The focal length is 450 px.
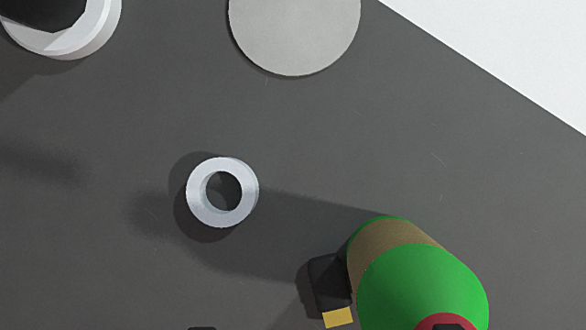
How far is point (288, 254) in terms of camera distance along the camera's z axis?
347 millimetres

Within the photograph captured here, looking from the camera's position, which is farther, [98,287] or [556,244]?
[98,287]

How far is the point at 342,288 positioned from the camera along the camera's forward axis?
0.329 m

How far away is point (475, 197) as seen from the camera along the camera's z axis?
337 mm

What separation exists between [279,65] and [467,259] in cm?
20.3

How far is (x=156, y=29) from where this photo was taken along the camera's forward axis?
34.9cm

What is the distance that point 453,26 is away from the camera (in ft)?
1.101

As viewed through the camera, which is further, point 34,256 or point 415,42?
point 34,256

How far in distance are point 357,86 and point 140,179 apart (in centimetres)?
18.3

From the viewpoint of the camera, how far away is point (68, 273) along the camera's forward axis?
35.9 centimetres

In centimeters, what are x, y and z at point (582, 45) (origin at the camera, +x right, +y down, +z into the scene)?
(21.2, -8.8, 33.0)

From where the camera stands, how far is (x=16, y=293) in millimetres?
362

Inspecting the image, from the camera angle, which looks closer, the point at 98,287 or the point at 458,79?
the point at 458,79

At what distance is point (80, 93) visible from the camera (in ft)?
1.161

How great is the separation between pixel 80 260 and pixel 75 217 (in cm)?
3.4

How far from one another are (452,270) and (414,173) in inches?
5.31

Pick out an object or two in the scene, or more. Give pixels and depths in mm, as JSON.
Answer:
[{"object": "coaster", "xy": [294, 32], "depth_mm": 338}, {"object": "plug", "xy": [330, 289], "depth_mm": 329}, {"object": "bottle", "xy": [410, 280], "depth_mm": 208}]

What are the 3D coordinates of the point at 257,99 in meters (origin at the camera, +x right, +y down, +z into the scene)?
(-0.027, -0.050, 0.345)
